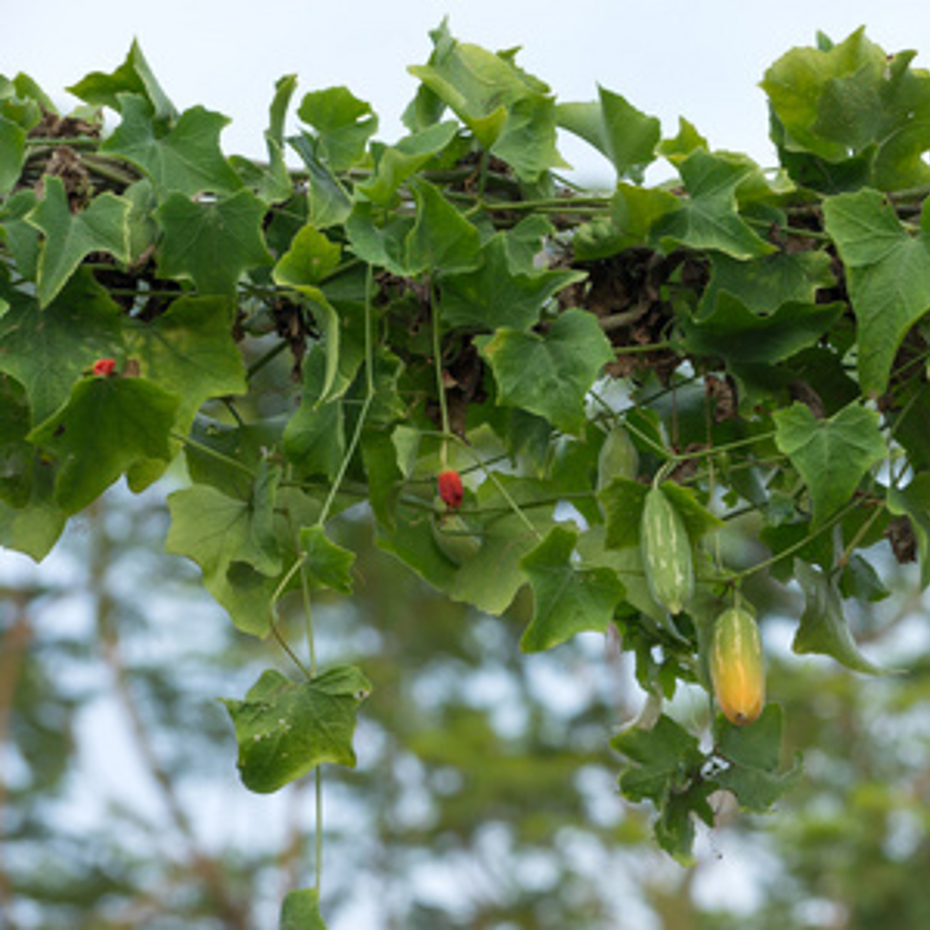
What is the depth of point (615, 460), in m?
3.149
